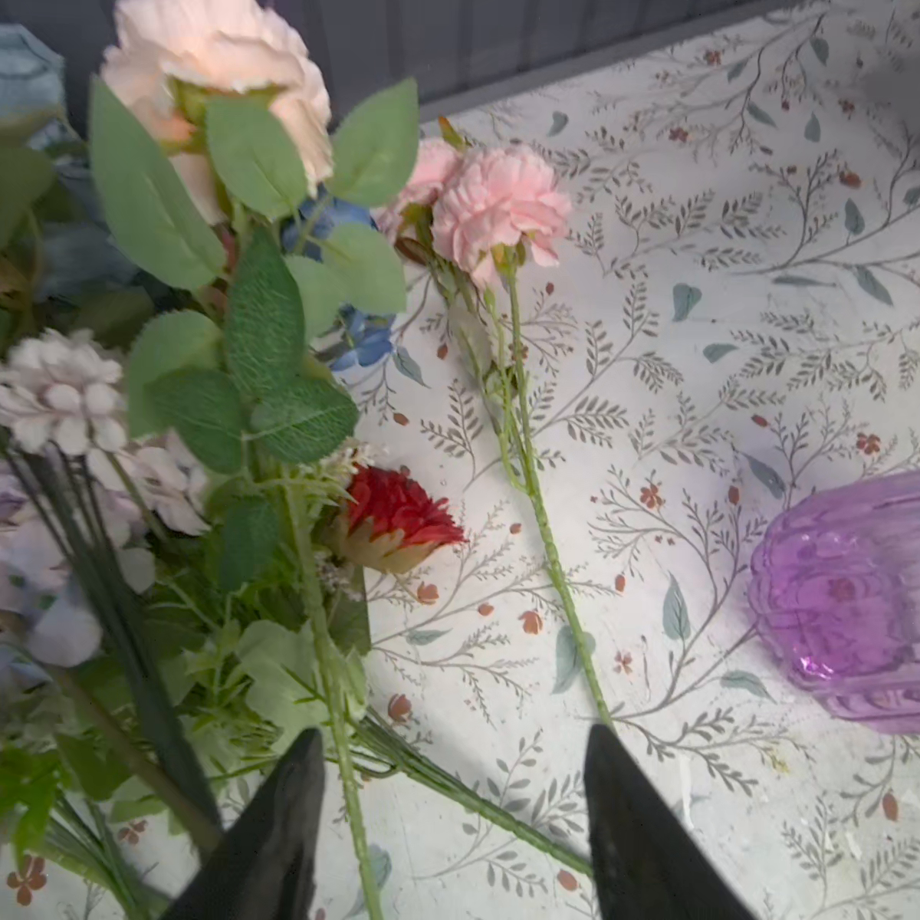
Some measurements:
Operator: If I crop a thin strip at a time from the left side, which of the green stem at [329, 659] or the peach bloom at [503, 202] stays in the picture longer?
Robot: The peach bloom.
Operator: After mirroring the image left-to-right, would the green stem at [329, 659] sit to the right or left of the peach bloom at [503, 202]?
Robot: Right.
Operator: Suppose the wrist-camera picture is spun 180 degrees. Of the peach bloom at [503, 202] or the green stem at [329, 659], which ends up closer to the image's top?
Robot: The green stem.
